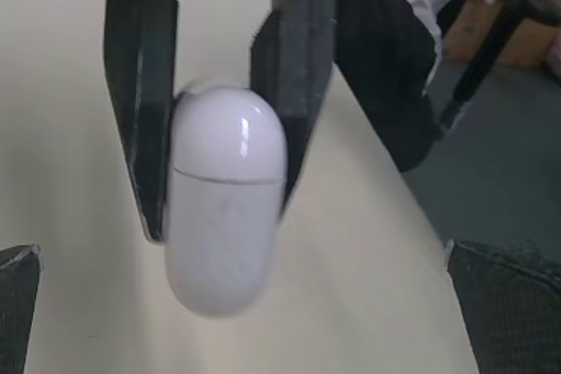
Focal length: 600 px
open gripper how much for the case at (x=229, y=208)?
I'd say 0.019m.
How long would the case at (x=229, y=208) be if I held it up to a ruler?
I'd say 0.040m.
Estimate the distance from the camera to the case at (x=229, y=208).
The case at (x=229, y=208) sits about 0.094m away.
